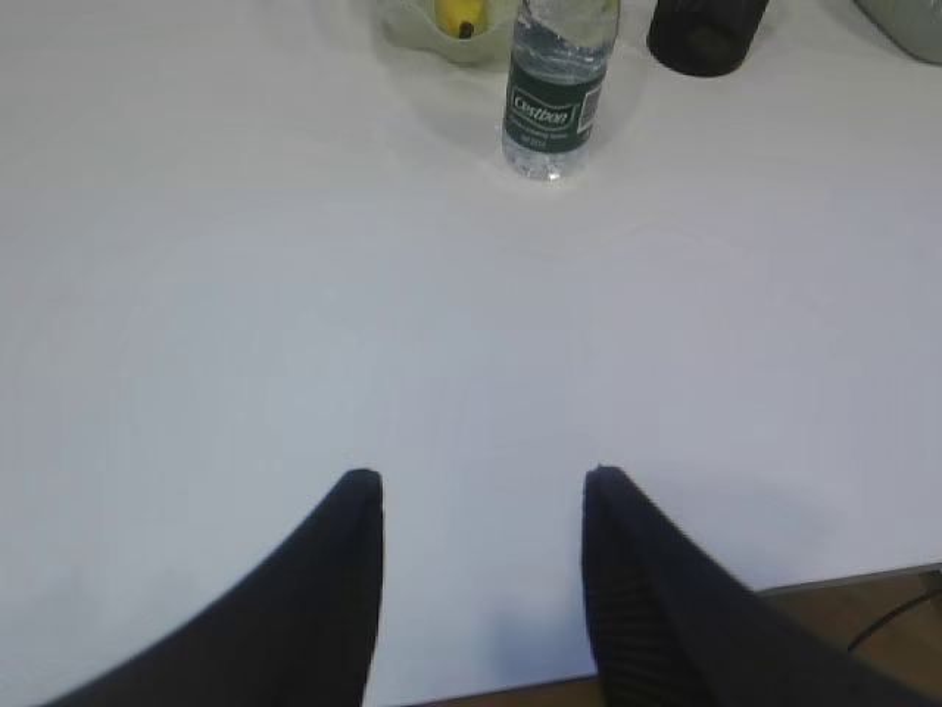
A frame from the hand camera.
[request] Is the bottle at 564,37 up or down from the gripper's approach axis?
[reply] up
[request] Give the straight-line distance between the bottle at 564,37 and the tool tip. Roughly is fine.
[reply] around 14 in
